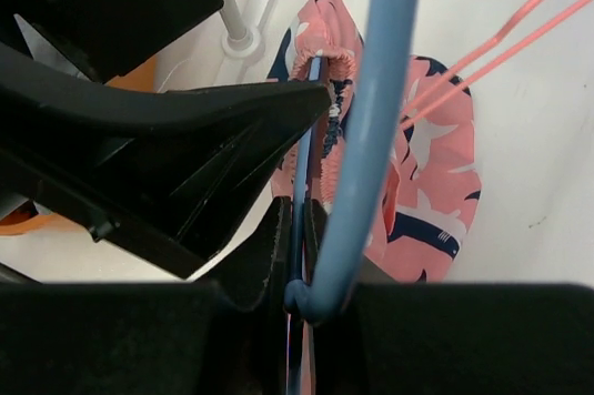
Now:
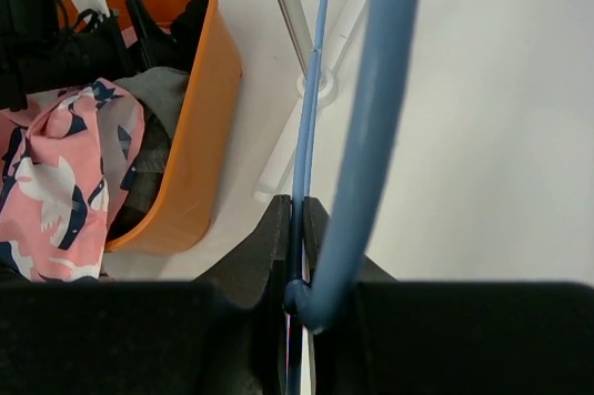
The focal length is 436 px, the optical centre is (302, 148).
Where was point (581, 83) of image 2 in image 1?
[499, 31]
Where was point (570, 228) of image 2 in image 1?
[492, 170]
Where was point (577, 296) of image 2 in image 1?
on the gripper
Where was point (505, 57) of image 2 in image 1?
[429, 6]
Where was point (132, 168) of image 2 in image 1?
hidden
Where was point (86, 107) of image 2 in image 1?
out of view
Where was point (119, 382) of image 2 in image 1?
on the gripper
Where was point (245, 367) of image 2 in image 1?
on the gripper
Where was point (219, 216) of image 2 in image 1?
hidden
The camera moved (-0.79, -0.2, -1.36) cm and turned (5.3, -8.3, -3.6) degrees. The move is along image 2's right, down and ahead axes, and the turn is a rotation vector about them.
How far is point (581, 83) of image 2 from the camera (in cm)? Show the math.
Same point in image 1: (499, 31)
Lens distortion: small
Corrected for the turn = (499, 31) rotated by (-5.3, 8.3, 3.6) degrees = (582, 81)
Disparity in y = 81 - 83 = -2 px, too small to triangulate
Estimated depth ~ 56.5 cm
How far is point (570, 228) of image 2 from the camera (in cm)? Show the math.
Same point in image 1: (492, 170)
Lens distortion: small
Corrected for the turn = (492, 170) rotated by (-5.3, 8.3, 3.6) degrees = (572, 229)
Disparity in x = 572 - 570 = 2 px, too small to triangulate
Estimated depth ~ 50.5 cm
